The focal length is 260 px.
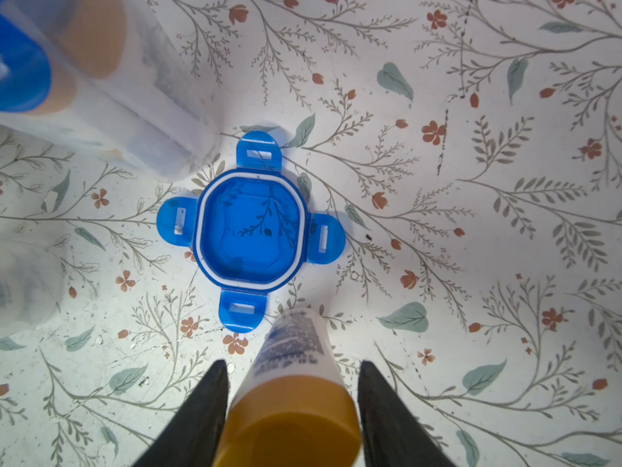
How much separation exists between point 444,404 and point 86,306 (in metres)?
0.267

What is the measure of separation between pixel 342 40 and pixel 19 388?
34.7 centimetres

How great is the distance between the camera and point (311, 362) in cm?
9.3

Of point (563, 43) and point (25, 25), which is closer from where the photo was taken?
point (25, 25)

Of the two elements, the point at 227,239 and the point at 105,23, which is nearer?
the point at 105,23

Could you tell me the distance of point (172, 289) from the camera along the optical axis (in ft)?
0.617

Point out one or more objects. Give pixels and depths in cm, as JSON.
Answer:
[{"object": "loose blue lid", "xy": [252, 230], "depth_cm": 19.0}]

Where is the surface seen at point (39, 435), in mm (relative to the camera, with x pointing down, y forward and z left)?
(139, 181, 202)

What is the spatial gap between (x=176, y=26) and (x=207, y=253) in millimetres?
172

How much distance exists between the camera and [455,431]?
0.614ft

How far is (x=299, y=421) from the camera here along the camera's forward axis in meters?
0.070

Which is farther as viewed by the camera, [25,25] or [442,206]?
[442,206]

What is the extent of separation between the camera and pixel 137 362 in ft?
0.607

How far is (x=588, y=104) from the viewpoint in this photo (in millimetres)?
200

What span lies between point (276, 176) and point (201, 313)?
0.108 metres

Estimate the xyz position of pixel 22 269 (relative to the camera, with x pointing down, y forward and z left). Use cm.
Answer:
(2.3, 16.1, 19.3)

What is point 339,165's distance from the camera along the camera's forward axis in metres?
0.195

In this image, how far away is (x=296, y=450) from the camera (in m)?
0.070
